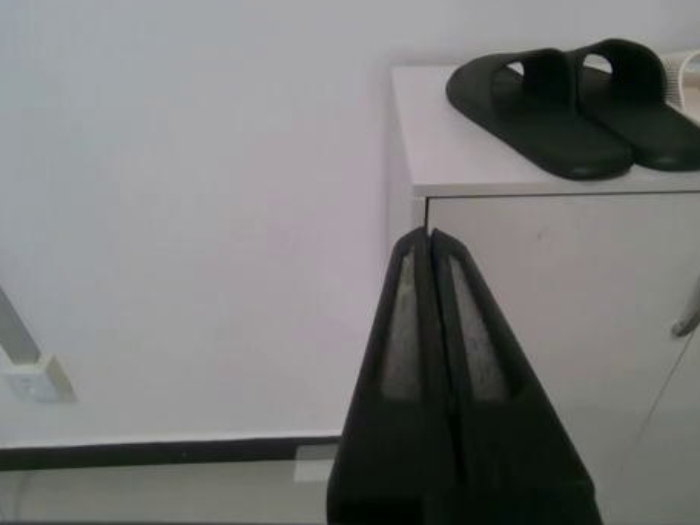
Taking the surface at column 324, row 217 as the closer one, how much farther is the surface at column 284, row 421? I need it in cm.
21.4
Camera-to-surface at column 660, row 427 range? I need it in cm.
44.3
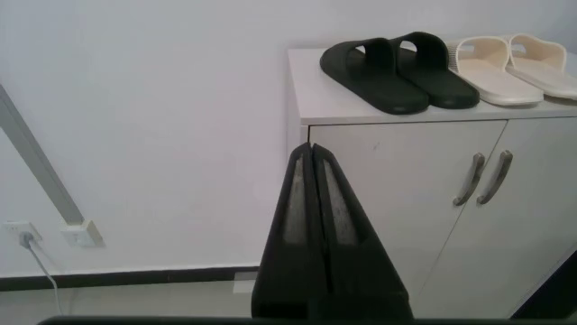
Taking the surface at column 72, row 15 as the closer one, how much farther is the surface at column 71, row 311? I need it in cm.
30.8
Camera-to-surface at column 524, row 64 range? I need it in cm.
37.0
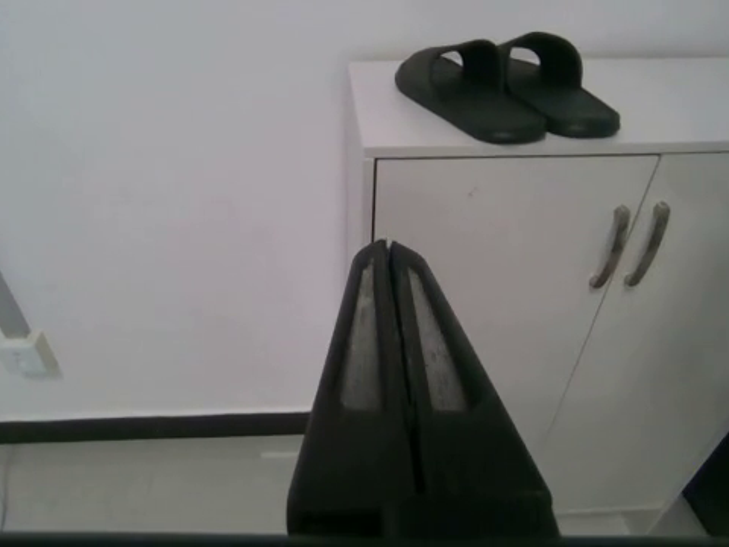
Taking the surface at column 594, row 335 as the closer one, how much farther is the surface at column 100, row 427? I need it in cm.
33.8
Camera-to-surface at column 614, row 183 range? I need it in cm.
39.0
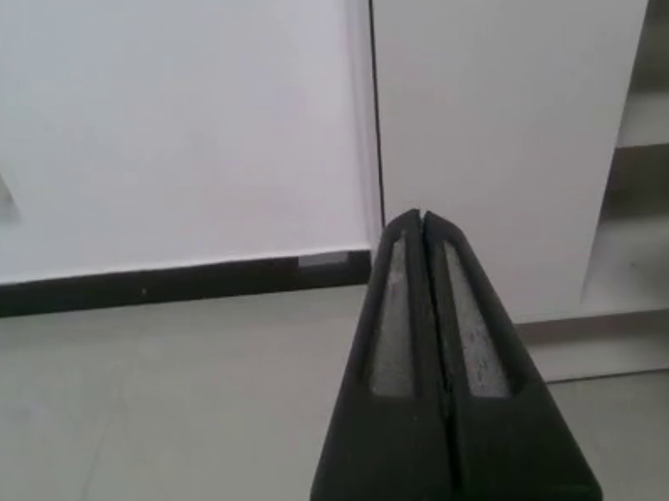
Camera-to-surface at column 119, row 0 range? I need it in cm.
60.6
